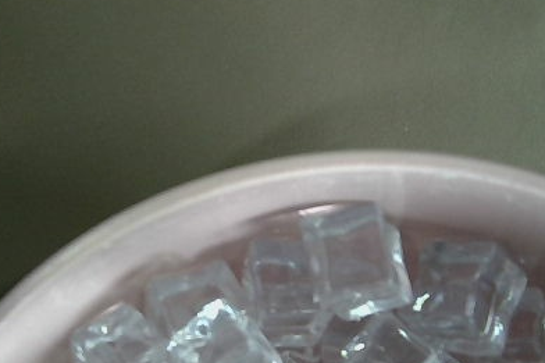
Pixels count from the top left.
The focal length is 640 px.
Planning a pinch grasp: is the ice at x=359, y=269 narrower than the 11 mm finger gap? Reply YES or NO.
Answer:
NO.
